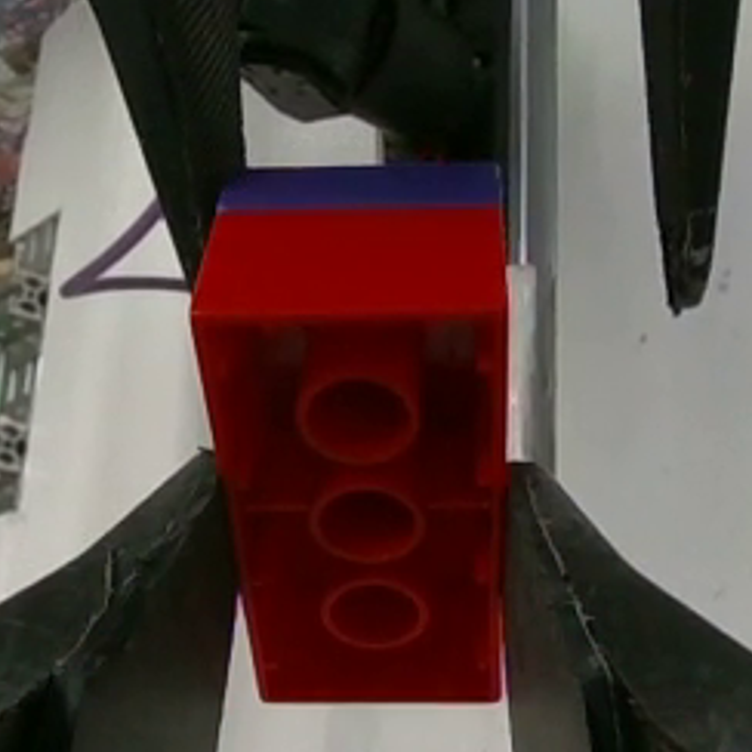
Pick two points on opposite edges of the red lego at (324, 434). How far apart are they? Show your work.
Physical span: about 3.0 cm
Edge pixels: (214, 434), (503, 434)
Span in pixels = 503 - 214 = 289 px
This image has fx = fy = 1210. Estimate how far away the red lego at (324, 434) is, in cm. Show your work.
Distance = focal length * physical span / span in pixels = 1210 * 3.0 / 289 = 12.6 cm
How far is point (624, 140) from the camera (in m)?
0.508
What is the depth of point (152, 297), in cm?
80.6
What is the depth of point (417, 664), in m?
0.153
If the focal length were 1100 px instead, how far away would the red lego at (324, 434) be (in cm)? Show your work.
Distance = focal length * physical span / span in pixels = 1100 * 3.0 / 289 = 11.4 cm
